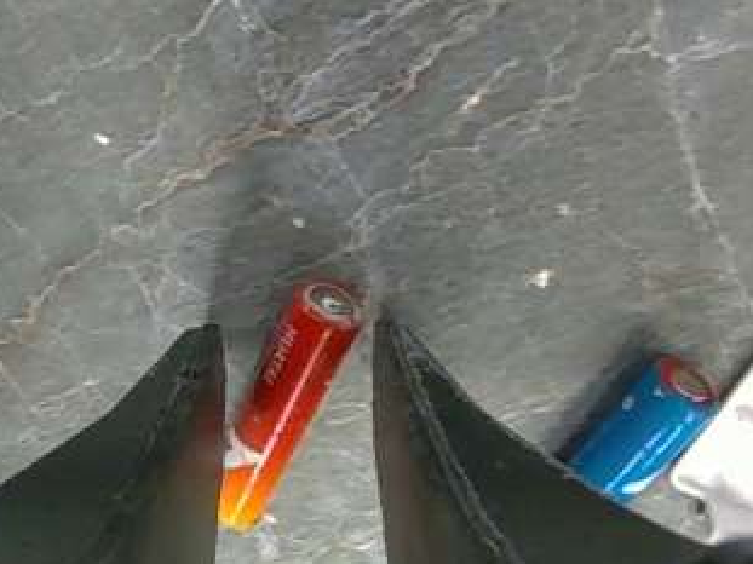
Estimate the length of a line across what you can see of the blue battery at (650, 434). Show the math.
Actual span ≈ 1.0 cm
Opposite edges: (617, 404), (675, 456)
Span in pixels = sqrt((675 - 617)^2 + (456 - 404)^2) = 78 px
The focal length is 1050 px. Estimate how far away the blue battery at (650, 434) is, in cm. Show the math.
Distance = focal length * actual span / span in pixels = 1050 * 1.0 / 78 = 13.5 cm
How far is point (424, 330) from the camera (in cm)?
15.0
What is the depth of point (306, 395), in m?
0.15
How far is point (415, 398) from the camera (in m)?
0.11
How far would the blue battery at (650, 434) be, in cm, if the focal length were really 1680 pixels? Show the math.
Distance = focal length * actual span / span in pixels = 1680 * 1.0 / 78 = 21.5 cm
